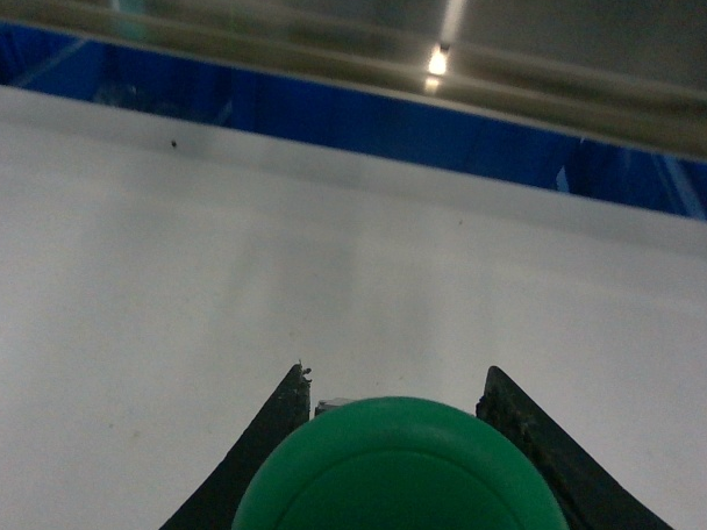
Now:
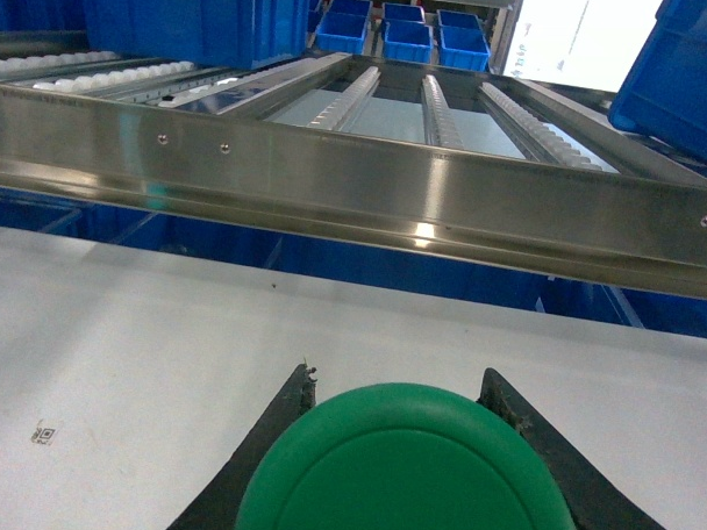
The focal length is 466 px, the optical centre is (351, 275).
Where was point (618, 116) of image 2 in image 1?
out of view
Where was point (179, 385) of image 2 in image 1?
out of view
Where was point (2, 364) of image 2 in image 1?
out of view
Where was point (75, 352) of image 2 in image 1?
out of view
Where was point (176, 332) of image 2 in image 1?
[8, 217]
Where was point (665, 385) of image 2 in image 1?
out of view
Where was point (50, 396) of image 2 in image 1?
out of view
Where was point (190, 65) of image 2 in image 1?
out of view
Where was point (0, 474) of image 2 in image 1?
out of view
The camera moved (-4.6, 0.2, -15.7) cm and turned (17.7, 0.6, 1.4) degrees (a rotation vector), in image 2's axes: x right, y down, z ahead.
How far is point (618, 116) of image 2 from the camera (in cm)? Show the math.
Same point in image 1: out of view, so can't triangulate
Estimated depth ≈ 57.8 cm
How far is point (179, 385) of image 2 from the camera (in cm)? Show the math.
Same point in image 1: out of view, so can't triangulate
Estimated depth ≈ 38.4 cm
